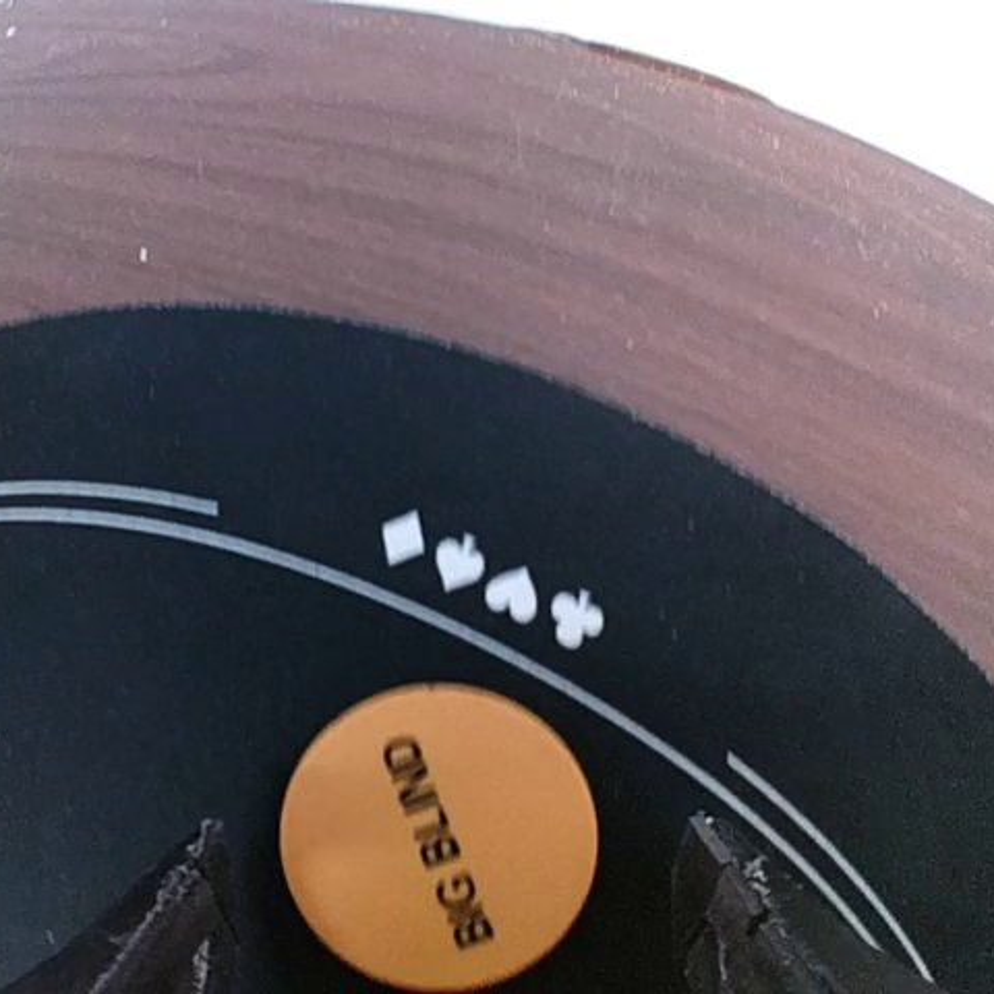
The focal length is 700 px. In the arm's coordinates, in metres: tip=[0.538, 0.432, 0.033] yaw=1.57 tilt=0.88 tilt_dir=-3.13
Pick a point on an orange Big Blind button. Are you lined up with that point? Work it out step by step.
Orange Big Blind button: at (442, 843)
Where the gripper would land if lowered vertically: (461, 866)
Gap right in the picture ≈ -0.003 m
Gap up in the picture ≈ 0.004 m
Picture right, in the arm's axes = (cos(yaw), sin(yaw)) = (cos(1.57), sin(1.57)) = (0.001, 1.000)
Picture up, in the arm's axes = (-sin(yaw), cos(yaw)) = (-1.000, 0.001)
Move = gap right × picture right + gap up × picture up = -0.003 × (0.001, 1.000) + 0.004 × (-1.000, 0.001) = (-0.004, -0.003) m
Target = tip + move = (0.538, 0.432) + (-0.004, -0.003) = (0.534, 0.429) m
Length of the move = √((-0.004)² + (-0.003)²) = 0.005 m
Lined up (within 0.02 m)? 0.005 < 0.02, so yes
